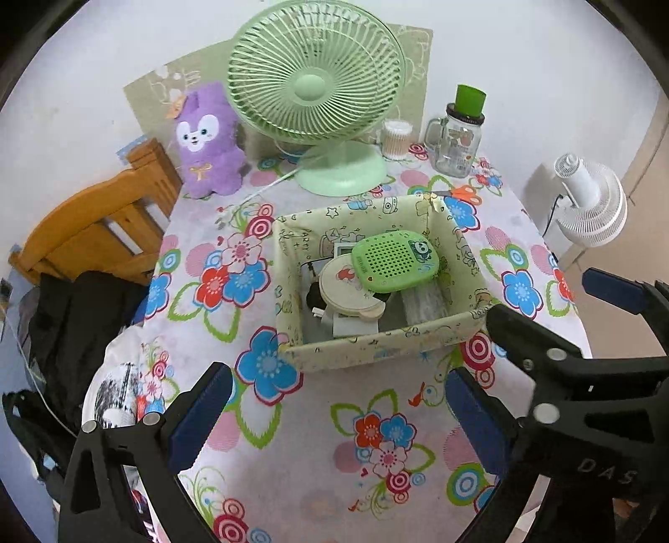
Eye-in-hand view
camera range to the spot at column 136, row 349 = 456 millimetres
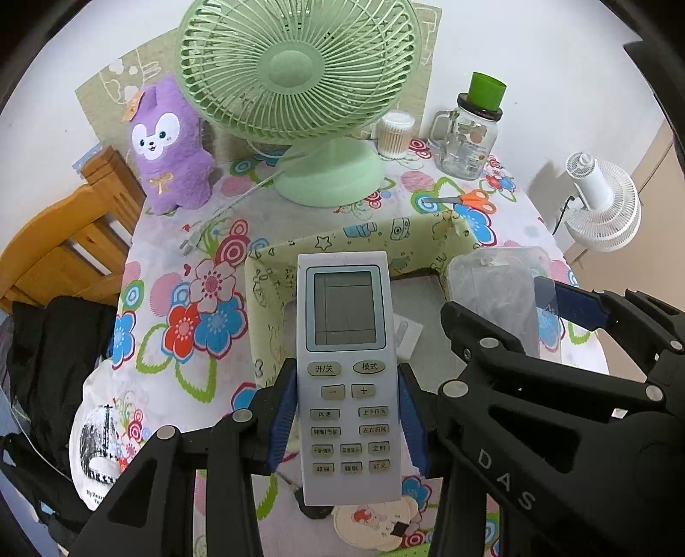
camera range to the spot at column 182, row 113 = 241 millimetres
